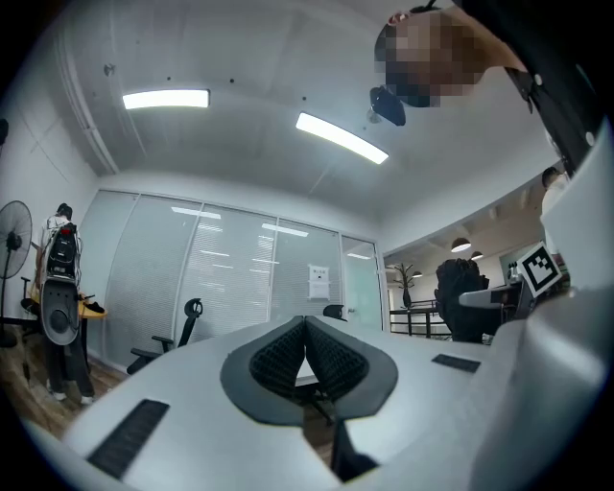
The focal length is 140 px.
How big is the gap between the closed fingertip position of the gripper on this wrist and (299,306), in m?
1.846

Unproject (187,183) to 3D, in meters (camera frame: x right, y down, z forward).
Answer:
(-1.744, -0.926, 1.708)

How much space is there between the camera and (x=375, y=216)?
311.4cm

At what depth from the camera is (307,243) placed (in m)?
2.176

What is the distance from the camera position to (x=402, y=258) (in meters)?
2.873

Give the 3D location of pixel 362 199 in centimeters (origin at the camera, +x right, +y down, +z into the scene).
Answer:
(131.0, -105.1, 310.6)

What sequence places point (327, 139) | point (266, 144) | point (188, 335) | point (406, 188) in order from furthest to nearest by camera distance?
point (406, 188) > point (266, 144) > point (327, 139) > point (188, 335)

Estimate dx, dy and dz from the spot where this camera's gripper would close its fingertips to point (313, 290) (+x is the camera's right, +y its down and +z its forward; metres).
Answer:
(0.106, 0.562, 1.837)

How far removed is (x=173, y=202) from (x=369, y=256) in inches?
133.51

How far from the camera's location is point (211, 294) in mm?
1446

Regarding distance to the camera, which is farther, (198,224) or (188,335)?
(198,224)

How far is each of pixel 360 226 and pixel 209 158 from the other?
9.968 ft

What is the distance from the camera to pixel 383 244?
9.129 feet

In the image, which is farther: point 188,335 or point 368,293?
point 368,293

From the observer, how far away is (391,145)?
6.640 feet

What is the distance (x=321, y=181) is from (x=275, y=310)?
2.448m

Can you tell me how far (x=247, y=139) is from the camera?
205.1 cm

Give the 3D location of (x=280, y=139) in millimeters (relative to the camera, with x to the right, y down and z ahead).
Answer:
(-408, -1790, 2098)

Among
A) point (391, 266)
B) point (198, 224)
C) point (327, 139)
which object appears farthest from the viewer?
point (391, 266)

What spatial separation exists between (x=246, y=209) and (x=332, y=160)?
1518 mm

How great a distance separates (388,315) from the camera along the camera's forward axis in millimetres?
2315

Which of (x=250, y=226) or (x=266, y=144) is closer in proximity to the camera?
(x=250, y=226)

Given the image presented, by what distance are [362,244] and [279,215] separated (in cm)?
165.3

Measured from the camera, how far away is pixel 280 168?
247.1 cm

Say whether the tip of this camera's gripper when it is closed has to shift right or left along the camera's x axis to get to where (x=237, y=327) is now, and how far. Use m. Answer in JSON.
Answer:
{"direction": "left", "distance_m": 0.778}

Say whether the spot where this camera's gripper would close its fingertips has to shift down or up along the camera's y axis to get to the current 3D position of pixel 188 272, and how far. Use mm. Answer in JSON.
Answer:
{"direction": "down", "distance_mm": 264}

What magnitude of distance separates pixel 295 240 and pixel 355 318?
156.6 centimetres
